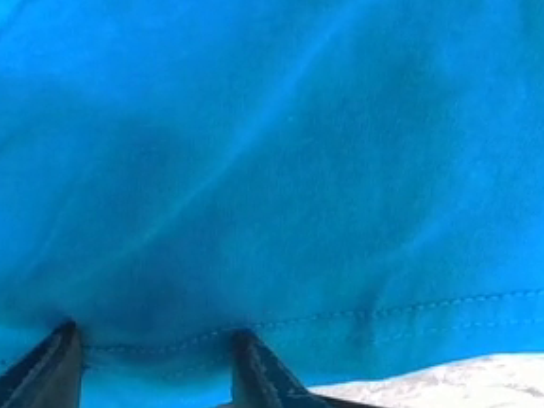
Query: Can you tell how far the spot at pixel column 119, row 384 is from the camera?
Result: 142mm
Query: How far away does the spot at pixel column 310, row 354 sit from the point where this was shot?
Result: 146mm
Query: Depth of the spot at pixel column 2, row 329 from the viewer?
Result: 133mm
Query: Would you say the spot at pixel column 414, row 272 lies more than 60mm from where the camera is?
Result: yes
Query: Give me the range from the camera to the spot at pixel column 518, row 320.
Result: 148mm
